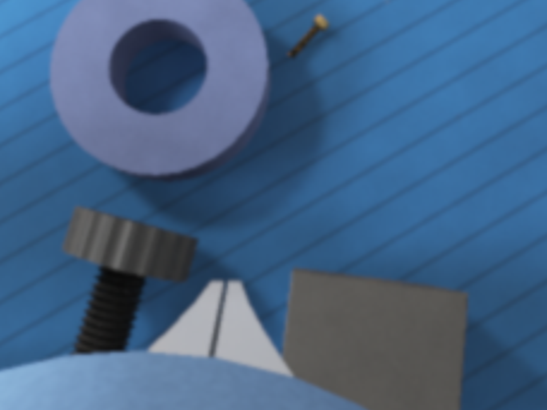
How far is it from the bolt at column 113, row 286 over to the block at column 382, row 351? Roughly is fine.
about 8 cm

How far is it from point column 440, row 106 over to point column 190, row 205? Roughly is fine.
about 9 cm

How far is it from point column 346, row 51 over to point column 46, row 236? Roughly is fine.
about 12 cm

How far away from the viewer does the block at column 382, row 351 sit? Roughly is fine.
about 16 cm

